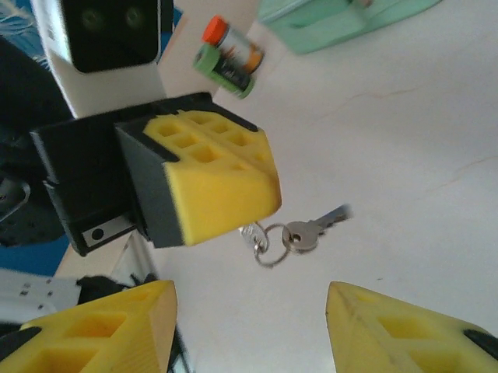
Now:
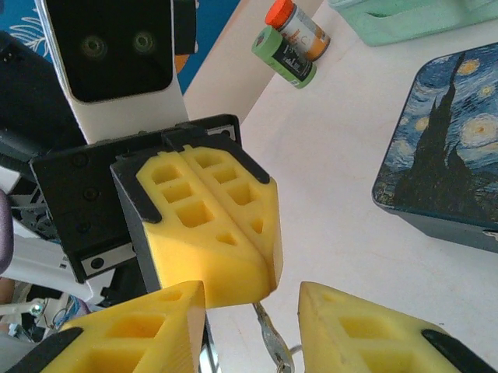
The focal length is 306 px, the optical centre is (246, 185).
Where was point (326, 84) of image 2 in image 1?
[265, 91]
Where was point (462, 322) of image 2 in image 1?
[399, 274]
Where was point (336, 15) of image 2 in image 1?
[265, 32]
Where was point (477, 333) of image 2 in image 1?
[410, 280]
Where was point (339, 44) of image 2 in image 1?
[272, 56]
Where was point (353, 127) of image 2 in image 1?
[293, 126]
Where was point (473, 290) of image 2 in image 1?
[404, 245]
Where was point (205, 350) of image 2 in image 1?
[179, 359]
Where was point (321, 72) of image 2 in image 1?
[260, 81]
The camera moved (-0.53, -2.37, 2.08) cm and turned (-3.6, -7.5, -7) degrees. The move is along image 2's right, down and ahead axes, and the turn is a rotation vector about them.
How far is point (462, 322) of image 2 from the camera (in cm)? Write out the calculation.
Match in image 1: (399, 274)
Lens distortion: small
Without the rotation = (399, 274) rotated by (3.6, 7.5, 7) degrees = (437, 281)
Disparity in y = 281 - 322 = -41 px
Pixels from centre = 281 - 185 = 96 px
Depth = (focal length · move down - pixels from centre · move ahead) / disparity = (306 · (-2.37) - 96 · 2.08) / (-41) = (-725.22 - 199.68) / (-41) = -924.9 / (-41) = 22.6 cm
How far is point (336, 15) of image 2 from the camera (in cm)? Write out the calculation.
Match in image 1: (265, 32)
Lens distortion: small
Without the rotation = (265, 32) rotated by (3.6, 7.5, 7) degrees = (328, 10)
Disparity in x = 328 - 336 = -8 px, too small to triangulate
Depth ≈ 55.0 cm
